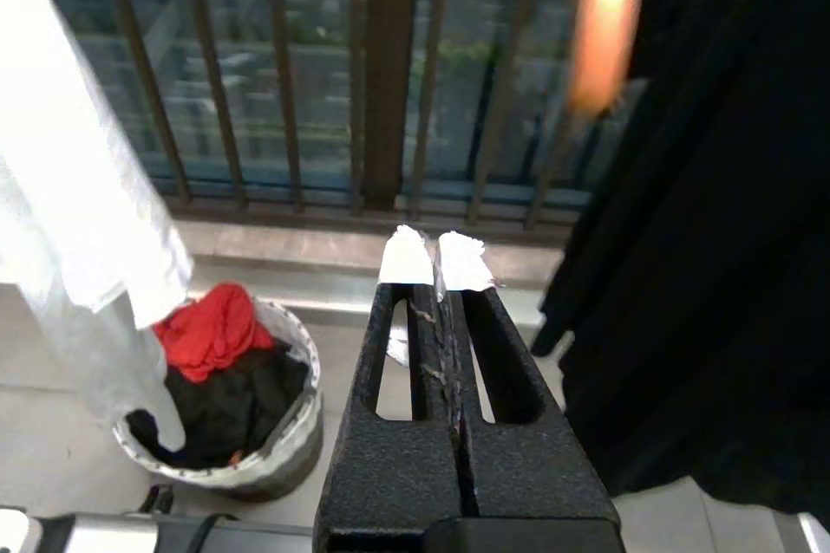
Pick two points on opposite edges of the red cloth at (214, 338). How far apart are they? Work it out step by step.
Physical span ~ 13.5 cm
Edges: (196, 302), (228, 367)
Span in the image = sqrt((228 - 196)**2 + (367 - 302)**2) = 72 px
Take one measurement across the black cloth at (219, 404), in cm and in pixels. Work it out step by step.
Physical span ~ 15.2 cm
Edges: (212, 373), (232, 457)
Span in the image = sqrt((232 - 212)**2 + (457 - 373)**2) = 86 px
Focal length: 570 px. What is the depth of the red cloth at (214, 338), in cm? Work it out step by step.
Distance = focal length * physical span / span in the image = 570 * 13.5 / 72 = 106.9 cm
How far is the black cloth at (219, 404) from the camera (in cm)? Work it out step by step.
Distance = focal length * physical span / span in the image = 570 * 15.2 / 86 = 100.7 cm
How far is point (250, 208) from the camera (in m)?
1.297
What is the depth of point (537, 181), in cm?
117.6
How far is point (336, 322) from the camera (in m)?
1.393
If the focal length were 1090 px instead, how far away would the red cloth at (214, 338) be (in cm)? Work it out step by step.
Distance = focal length * physical span / span in the image = 1090 * 13.5 / 72 = 204.4 cm
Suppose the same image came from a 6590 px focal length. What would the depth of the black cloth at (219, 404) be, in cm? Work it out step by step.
Distance = focal length * physical span / span in the image = 6590 * 15.2 / 86 = 1164.7 cm
